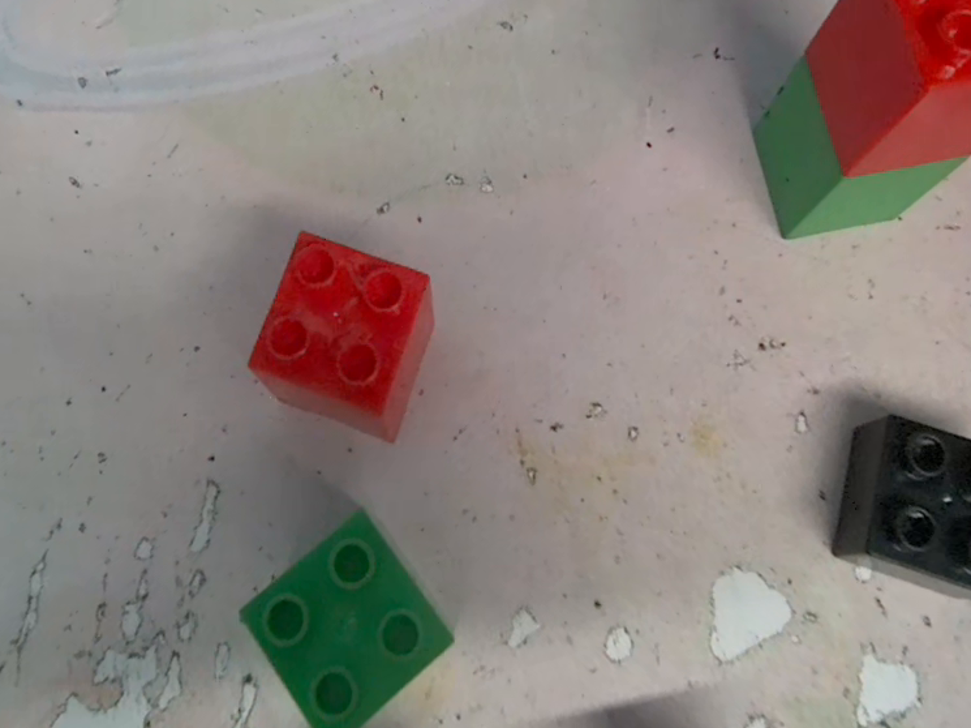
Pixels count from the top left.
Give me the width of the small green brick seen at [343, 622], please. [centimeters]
3.1 centimeters

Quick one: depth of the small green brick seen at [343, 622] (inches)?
7.0 inches

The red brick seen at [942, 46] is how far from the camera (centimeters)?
16.5 centimeters

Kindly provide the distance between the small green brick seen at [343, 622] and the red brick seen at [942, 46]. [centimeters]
15.6 centimeters

